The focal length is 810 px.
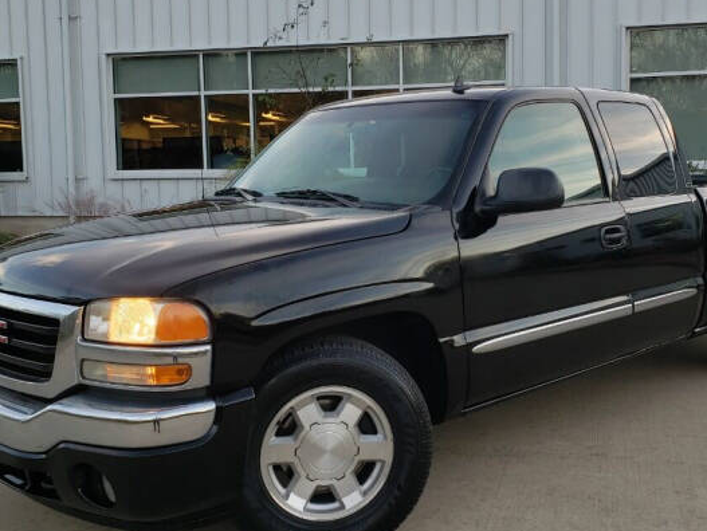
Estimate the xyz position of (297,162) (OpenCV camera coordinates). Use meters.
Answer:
(-0.29, -0.54, 4.21)

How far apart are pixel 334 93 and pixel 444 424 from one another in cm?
782

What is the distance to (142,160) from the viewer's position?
498 inches

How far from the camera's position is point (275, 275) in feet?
9.41

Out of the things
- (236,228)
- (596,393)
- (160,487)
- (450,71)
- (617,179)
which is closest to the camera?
(160,487)

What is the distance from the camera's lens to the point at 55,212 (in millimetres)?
12917

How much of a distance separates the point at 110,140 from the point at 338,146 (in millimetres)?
9379

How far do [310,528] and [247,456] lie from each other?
1.32 ft

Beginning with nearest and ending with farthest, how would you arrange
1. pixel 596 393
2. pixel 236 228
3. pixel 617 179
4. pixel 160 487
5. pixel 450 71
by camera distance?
pixel 160 487 → pixel 236 228 → pixel 617 179 → pixel 596 393 → pixel 450 71

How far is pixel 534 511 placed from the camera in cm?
341

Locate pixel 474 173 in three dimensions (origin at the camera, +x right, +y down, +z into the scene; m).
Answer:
(0.53, -0.41, 3.54)

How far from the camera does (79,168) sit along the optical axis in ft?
42.0

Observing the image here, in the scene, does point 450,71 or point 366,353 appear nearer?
point 366,353

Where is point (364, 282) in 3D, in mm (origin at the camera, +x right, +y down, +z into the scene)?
(42, 62, 3058)

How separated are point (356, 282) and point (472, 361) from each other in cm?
71

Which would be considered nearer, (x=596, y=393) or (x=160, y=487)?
(x=160, y=487)

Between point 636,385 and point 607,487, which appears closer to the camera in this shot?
point 607,487

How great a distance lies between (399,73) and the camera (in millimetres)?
11448

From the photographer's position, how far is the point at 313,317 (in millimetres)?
2918

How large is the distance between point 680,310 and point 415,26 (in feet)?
25.1

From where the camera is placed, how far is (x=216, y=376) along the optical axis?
8.98 feet

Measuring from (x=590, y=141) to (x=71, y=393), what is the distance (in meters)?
2.84

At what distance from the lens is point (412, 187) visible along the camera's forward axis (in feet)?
11.8
